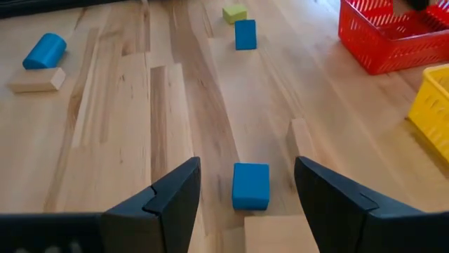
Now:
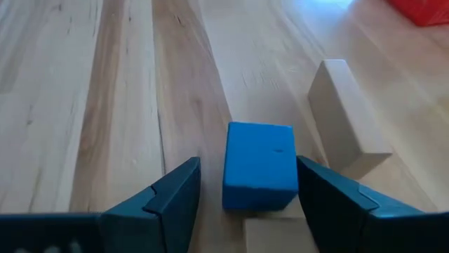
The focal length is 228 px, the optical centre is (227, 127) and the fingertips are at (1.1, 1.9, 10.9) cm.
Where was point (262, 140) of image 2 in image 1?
[252, 173]
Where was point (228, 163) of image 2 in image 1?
[234, 185]
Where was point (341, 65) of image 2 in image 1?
[301, 123]
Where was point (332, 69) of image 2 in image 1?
[295, 126]
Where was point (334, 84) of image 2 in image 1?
[295, 137]
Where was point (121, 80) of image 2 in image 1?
[169, 132]
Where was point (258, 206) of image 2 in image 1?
[251, 208]
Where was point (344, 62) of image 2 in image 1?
[303, 121]
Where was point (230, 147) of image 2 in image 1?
[235, 175]
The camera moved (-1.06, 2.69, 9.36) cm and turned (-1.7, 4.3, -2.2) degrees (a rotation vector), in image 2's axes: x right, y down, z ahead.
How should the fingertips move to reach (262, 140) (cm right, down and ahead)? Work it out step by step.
In image 1: (252, 173)
Lens distortion: small
Without the rotation = (252, 173) rotated by (1.7, -4.3, 2.2) degrees = (233, 166)
Parallax in x = 233 - 262 = -29 px
Pixels from centre = 233 - 227 = 6 px
Depth = (focal length * move right - pixels from centre * move ahead) / parallax = (228 * (-1.06) - 6 * 9.36) / (-29) = (-241.68 - 56.16) / (-29) = -297.84 / (-29) = 10.3 cm
Right of the camera = (x - centre x) * depth / focal length = (262 - 227) * 10.3 / 228 = 1.6 cm
Down from the camera = (y - centre y) * depth / focal length = (140 - 127) * 10.3 / 228 = 0.6 cm
Offset = (right, down, depth) - fingertips = (1.6, 0.6, 10.3) - (1.1, 1.9, 10.9) = (0.5, -1.3, -0.6) cm
Between the fingers? maybe
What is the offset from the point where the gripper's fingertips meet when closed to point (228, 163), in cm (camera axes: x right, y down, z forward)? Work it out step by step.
In image 1: (234, 185)
Lens distortion: small
Without the rotation = (234, 185) rotated by (1.7, -4.3, 2.2) degrees = (215, 178)
Parallax in y = 178 - 163 = 15 px
Pixels from centre = 178 - 127 = 51 px
Depth = (focal length * move down - pixels from centre * move ahead) / parallax = (228 * 2.69 - 51 * 9.36) / 15 = (613.32 - 477.36) / 15 = 135.96 / 15 = 9.1 cm
Right of the camera = (x - centre x) * depth / focal length = (228 - 227) * 9.1 / 228 = 0.0 cm
Down from the camera = (y - centre y) * depth / focal length = (163 - 127) * 9.1 / 228 = 1.4 cm
Offset = (right, down, depth) - fingertips = (0.0, 1.4, 9.1) - (1.1, 1.9, 10.9) = (-1.1, -0.5, -1.8) cm
Between the fingers? maybe
